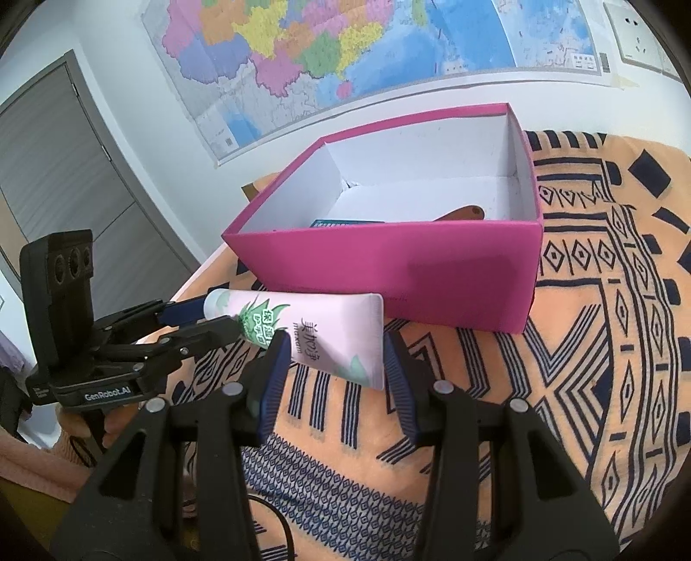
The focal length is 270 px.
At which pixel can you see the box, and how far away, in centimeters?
(389, 276), 18.6 centimeters

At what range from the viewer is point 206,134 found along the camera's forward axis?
62.0 cm

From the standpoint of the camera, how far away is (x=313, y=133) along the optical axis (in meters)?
0.46

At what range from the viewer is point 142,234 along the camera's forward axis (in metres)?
1.11

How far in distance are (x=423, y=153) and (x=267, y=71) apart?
34.0 centimetres

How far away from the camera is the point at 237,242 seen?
0.853 feet

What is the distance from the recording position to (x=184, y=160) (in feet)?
2.57

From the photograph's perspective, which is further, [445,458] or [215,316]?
[215,316]

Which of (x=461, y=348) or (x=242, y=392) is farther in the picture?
(x=461, y=348)

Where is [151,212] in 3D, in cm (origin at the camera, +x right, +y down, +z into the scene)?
(-97.2, -31.4, 113.9)

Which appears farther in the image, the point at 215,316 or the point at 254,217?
the point at 254,217

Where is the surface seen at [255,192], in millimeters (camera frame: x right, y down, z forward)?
(-200, -197, 625)

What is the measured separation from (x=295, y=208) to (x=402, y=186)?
16.1 centimetres

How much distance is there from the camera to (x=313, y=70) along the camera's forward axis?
1.164 feet

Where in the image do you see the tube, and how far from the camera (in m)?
(328,337), 0.127 m

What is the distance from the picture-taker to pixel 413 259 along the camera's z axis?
161 mm

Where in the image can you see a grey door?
(52, 173)

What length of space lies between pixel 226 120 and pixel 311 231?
560mm

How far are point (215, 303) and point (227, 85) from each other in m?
0.54

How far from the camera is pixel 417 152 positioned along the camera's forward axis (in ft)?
1.09
